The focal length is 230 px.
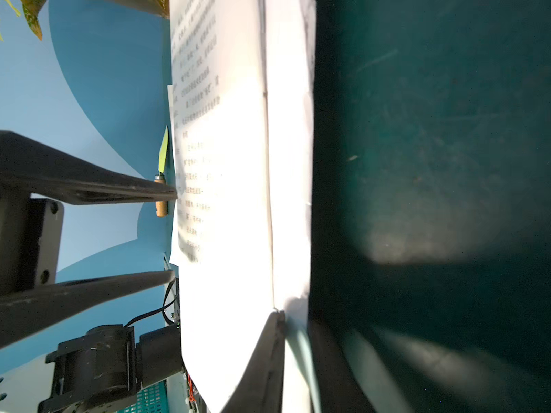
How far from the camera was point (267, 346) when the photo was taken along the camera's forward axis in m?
0.078

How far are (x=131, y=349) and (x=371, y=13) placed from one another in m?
0.415

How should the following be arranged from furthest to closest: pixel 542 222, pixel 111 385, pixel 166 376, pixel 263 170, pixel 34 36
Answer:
1. pixel 34 36
2. pixel 166 376
3. pixel 111 385
4. pixel 263 170
5. pixel 542 222

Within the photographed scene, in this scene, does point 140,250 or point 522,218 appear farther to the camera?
point 140,250

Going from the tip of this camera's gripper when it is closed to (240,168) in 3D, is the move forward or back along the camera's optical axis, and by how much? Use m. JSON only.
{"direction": "forward", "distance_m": 0.020}

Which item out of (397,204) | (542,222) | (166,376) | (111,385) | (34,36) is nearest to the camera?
(542,222)

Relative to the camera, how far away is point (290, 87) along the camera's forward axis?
83mm

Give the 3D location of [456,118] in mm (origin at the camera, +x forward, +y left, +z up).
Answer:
(57, -48, 22)

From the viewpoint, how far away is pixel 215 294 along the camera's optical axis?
0.550 ft

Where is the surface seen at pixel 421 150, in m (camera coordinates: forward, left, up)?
(0.065, -0.043, 0.016)

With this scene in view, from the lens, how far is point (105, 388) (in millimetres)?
295

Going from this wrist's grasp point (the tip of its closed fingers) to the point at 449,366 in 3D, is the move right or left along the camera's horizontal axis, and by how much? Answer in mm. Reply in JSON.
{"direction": "right", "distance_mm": 43}

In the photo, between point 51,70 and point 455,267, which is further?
point 51,70

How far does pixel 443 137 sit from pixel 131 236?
0.699 m

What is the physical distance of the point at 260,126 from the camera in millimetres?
101

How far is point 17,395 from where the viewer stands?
0.866 feet

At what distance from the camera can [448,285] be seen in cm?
6.3

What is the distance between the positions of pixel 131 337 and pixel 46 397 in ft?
0.279

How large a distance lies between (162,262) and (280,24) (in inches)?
27.14

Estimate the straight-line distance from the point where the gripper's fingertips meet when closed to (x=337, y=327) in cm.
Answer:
2.1

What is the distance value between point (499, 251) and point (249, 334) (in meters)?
0.124

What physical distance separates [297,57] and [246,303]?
0.118 m

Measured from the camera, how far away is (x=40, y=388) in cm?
27.2

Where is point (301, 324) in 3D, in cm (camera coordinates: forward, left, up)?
(9.3, -1.1, -4.3)

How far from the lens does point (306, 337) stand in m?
0.084

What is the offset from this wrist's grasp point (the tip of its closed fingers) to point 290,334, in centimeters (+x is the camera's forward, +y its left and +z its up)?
(0.1, 0.0, -0.2)
